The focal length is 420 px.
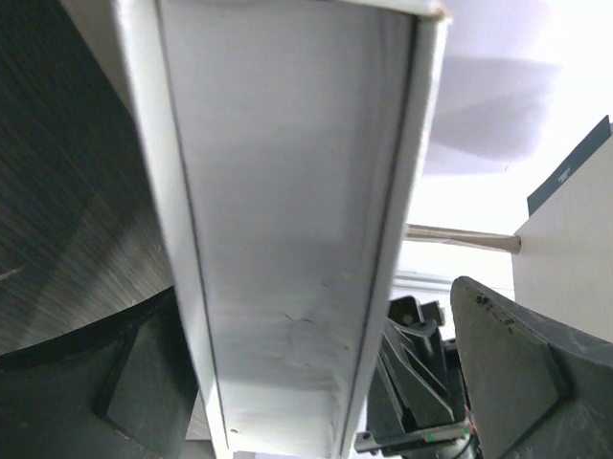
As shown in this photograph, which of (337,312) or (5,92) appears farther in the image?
(5,92)

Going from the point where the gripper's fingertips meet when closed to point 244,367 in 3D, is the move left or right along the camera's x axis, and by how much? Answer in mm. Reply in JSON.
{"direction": "left", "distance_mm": 24}

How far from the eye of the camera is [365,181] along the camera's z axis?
0.069 metres

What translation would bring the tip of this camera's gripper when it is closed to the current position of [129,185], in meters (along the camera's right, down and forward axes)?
(-0.090, -0.039, 0.046)

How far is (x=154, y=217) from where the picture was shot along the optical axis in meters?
0.223

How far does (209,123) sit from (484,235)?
527mm

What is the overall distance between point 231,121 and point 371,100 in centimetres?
2.2

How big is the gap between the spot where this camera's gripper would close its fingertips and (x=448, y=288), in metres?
0.759

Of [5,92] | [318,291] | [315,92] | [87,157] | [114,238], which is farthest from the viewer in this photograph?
[114,238]

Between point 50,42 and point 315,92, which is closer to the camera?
point 315,92

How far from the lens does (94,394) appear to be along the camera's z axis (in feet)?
0.257

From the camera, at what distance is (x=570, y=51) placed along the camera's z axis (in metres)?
0.399

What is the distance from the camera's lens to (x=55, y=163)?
146mm

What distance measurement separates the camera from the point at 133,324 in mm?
97

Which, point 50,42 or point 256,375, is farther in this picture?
point 50,42

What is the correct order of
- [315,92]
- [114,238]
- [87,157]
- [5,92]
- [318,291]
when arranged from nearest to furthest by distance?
[315,92], [318,291], [5,92], [87,157], [114,238]

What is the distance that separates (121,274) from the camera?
197 mm

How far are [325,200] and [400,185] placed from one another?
13mm

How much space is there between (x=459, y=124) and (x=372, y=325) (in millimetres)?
465

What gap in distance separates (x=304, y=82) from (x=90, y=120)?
0.131m

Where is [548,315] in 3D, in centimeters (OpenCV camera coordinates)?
(26.2, 9.3, 42.6)

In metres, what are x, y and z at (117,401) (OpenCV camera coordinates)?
(-0.038, 0.035, 0.086)

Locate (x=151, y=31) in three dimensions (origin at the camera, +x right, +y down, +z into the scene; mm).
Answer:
(-21, -27, 58)

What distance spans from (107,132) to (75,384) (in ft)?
0.418

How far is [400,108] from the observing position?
0.201 feet

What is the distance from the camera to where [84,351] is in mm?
80

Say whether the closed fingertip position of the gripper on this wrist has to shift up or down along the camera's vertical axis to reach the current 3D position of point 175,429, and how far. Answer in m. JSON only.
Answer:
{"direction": "down", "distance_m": 0.036}
